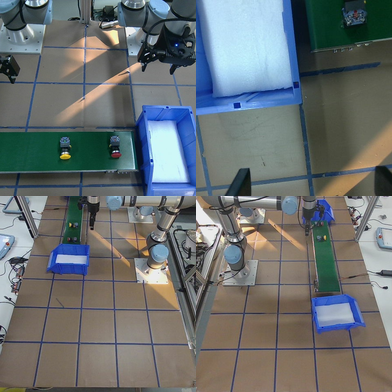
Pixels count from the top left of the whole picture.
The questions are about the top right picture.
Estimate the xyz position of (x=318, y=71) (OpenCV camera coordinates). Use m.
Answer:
(0.054, -0.056, 0.440)

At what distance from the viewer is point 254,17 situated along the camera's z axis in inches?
15.71

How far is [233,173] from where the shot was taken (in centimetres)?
46.8

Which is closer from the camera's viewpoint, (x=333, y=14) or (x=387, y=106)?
(x=333, y=14)

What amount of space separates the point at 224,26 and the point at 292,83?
204 millimetres

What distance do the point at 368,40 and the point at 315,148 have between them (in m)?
0.254

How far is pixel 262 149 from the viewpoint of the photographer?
46.1 centimetres

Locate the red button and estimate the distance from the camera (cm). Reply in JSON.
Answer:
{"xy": [355, 14], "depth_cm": 35.5}

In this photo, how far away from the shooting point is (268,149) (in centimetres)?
46.1

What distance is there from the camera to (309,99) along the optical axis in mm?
447

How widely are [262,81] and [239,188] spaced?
30.6cm

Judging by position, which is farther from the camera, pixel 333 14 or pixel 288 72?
pixel 288 72

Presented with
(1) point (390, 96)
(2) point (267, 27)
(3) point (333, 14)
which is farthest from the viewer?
(1) point (390, 96)

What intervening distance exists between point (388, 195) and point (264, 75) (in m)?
0.327

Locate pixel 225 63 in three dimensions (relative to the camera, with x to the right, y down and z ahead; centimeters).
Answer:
(-13.7, -6.8, 40.7)

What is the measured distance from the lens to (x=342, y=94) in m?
0.446

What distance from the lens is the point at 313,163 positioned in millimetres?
465

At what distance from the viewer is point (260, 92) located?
40.3 cm
